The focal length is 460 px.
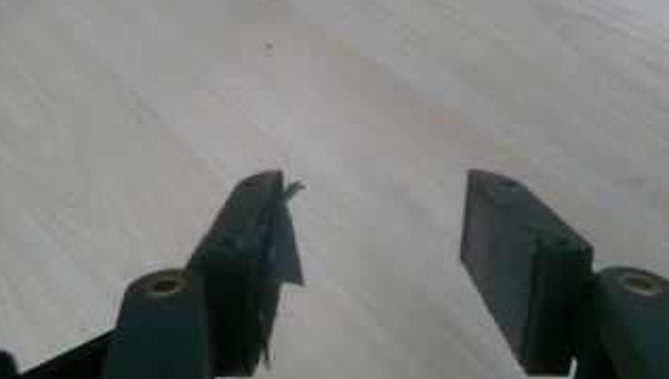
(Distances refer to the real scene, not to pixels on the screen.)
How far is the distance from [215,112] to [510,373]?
0.150 meters

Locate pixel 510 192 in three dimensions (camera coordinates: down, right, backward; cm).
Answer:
(0.1, 3.4, -8.9)

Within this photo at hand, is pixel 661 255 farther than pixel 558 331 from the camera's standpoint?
Yes

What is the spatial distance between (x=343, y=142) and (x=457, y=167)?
45 mm

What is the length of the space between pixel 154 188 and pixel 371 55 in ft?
0.352

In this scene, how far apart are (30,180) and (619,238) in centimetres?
23.5

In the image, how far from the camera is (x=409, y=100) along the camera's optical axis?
185 mm

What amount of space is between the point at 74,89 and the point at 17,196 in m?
0.057

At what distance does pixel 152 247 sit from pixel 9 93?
0.124 meters

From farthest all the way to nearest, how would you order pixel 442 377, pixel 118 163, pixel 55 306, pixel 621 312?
pixel 118 163 → pixel 55 306 → pixel 442 377 → pixel 621 312

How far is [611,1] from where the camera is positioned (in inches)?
7.40

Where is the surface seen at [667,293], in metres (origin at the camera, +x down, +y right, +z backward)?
(0.015, 0.047, -0.065)

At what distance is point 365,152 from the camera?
17.9 cm

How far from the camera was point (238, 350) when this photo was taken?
0.249 feet

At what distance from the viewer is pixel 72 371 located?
0.208 ft

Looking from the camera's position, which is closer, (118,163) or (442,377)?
(442,377)

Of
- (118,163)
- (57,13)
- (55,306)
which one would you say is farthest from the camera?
(57,13)

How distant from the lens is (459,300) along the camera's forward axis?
15.2 centimetres

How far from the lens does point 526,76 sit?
0.592 ft

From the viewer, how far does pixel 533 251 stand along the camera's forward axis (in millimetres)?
73

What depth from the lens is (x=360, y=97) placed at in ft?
0.621

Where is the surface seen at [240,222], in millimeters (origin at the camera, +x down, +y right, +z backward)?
(6, -17, -82)

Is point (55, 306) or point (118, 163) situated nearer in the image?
point (55, 306)
